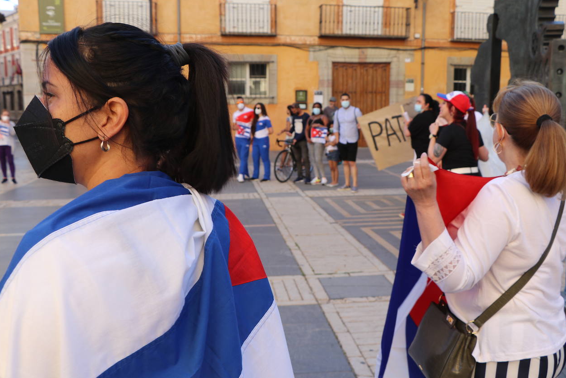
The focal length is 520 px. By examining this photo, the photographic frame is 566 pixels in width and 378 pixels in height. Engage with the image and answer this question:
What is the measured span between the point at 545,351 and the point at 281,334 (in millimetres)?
1007

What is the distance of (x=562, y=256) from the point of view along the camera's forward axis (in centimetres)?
184

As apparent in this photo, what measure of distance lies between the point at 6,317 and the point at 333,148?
9.66 metres

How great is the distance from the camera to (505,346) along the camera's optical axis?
174 centimetres

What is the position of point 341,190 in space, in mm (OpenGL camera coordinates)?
(1133, -35, -10183)

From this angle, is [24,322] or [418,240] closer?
[24,322]

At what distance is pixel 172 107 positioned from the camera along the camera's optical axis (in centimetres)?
124

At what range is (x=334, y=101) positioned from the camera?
13.9 m

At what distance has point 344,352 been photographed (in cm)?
342

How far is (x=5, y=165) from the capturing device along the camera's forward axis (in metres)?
11.8

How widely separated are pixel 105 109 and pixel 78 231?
337 millimetres

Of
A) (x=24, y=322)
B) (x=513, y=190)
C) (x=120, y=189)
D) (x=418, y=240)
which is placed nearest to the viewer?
(x=24, y=322)

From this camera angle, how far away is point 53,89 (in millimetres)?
1221

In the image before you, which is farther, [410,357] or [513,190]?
[410,357]

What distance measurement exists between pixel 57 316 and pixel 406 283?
1539 mm

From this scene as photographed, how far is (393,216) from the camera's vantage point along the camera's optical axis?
25.5ft

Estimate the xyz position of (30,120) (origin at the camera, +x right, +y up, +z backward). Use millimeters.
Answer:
(-624, 168, -1301)

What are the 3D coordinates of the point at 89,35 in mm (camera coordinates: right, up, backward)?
(-439, 349, -1191)

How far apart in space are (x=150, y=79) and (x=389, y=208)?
24.5 ft

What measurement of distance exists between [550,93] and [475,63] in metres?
4.98

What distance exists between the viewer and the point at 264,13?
1887cm

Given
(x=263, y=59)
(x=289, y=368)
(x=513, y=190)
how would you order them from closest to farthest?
(x=289, y=368) < (x=513, y=190) < (x=263, y=59)

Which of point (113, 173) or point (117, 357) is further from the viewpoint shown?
point (113, 173)
